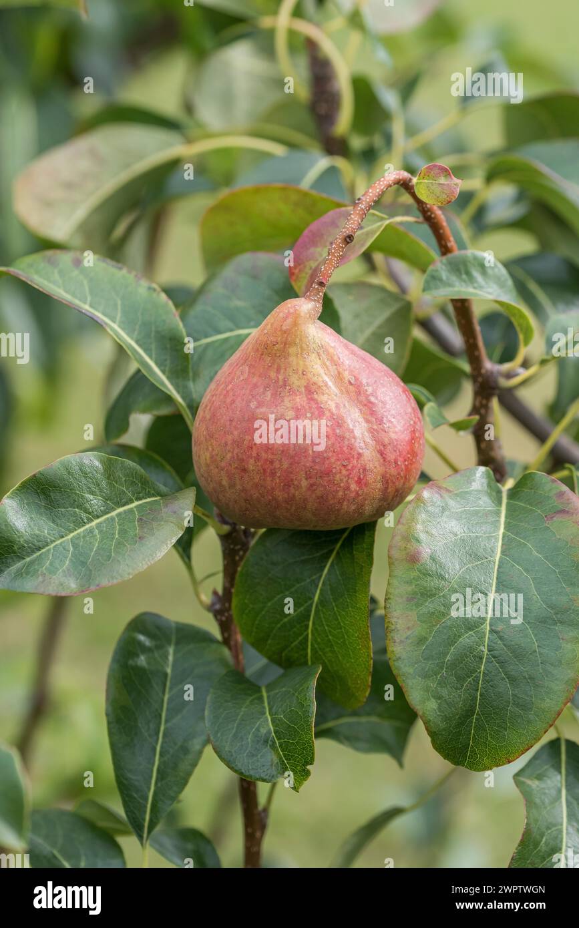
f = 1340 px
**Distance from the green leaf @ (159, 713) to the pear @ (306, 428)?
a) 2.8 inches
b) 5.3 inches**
b) 5.3 inches

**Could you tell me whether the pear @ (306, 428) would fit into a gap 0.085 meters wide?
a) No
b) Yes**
b) Yes

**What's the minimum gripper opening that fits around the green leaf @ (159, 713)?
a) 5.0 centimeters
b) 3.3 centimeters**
b) 3.3 centimeters

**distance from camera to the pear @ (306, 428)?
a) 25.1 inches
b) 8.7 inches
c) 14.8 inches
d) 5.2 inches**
c) 14.8 inches

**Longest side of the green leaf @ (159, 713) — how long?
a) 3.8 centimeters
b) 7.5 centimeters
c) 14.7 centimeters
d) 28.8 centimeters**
b) 7.5 centimeters

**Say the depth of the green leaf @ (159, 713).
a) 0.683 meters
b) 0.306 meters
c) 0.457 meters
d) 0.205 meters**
c) 0.457 meters

